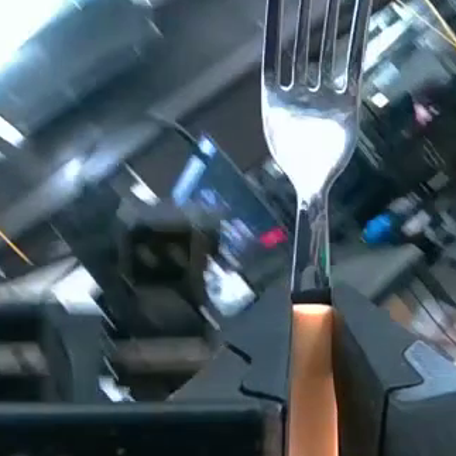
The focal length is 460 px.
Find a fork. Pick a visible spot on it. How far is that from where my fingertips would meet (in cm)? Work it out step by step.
Where the fingertips would meet: at (305, 305), depth ≈ 10.9 cm
Fork: at (308, 105), depth ≈ 12.0 cm
Forward = object depth − fingertip depth = 12.0 − 10.9 = 1.1 cm
Right of the fingertips ≈ 0.2 cm
Down from the fingertips ≈ -5.0 cm
Distance = √(forward² + right² + down²) = √(1.1² + 0.2² + (-5.0)²) = 5.1 cm
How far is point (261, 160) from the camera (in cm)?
367.1
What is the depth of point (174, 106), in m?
3.578
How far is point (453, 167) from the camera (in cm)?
238.2
